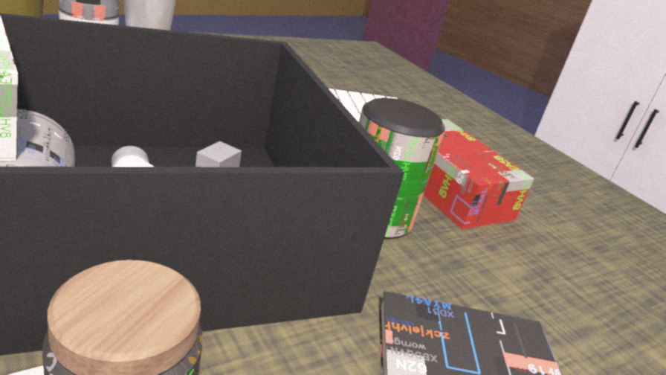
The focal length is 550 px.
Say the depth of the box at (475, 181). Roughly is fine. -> Looks like 52 cm.
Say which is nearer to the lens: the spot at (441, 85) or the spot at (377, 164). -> The spot at (377, 164) is nearer.
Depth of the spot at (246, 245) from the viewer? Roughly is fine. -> It's 34 cm away.
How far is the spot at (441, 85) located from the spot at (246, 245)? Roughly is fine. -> Close to 70 cm.
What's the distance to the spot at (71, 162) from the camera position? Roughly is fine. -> The camera is 41 cm from the spot at (71, 162).
